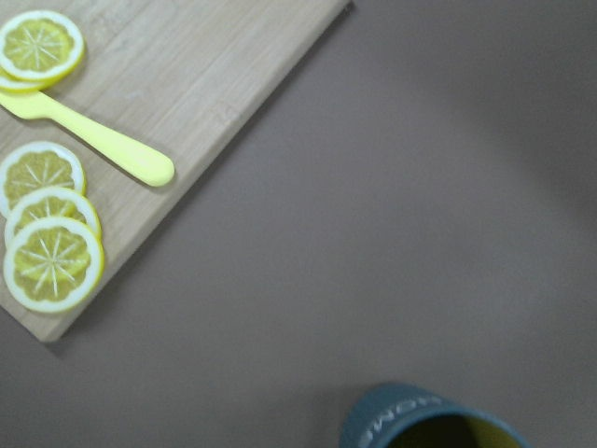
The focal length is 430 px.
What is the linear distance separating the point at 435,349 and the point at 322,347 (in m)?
0.075

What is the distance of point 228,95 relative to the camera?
0.991 feet

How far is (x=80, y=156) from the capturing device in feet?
0.943

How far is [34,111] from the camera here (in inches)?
11.33

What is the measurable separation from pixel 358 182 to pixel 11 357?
257 millimetres

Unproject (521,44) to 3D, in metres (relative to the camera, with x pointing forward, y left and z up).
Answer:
(0.337, -0.174, 0.140)

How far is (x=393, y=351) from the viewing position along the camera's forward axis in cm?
28.4

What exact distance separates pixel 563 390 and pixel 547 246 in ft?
0.313

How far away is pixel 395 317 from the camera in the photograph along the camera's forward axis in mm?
288

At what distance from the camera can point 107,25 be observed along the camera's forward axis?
311 millimetres

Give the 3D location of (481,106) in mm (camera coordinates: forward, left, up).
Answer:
(324, -137, 87)

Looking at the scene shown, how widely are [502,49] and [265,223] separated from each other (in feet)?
0.753

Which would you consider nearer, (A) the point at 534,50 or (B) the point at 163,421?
(B) the point at 163,421

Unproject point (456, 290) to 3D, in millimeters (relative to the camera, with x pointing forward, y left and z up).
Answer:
(294, -107, -46)

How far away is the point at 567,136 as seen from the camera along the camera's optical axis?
1.054 feet

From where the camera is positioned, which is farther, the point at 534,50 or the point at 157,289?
the point at 534,50

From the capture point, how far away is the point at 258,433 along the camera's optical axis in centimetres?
27.0

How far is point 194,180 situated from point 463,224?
19.1 centimetres

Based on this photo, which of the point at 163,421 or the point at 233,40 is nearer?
the point at 163,421

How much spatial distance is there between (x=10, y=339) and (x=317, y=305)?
0.200 m

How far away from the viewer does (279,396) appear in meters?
0.276
